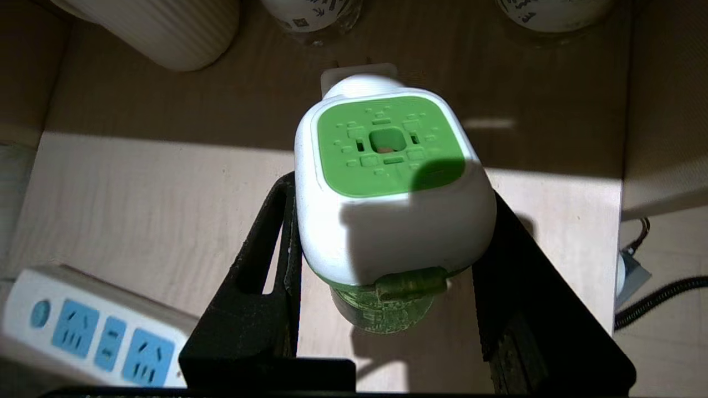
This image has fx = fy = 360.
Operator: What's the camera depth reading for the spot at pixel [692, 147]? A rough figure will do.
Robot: It's about 15 cm away.
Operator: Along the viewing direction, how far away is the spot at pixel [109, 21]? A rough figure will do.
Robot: About 23 cm.
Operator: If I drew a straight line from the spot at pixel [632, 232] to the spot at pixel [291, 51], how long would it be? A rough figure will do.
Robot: I get 25 cm.
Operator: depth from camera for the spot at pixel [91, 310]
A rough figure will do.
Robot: About 24 cm.
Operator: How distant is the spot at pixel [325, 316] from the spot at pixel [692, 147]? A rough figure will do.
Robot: I'd say 21 cm.
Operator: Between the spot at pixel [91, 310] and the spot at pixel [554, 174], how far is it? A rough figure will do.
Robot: Around 32 cm, point to point.
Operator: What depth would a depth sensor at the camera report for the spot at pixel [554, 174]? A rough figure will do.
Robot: It's 22 cm away.
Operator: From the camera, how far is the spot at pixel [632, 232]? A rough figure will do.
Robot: I'd estimate 19 cm.
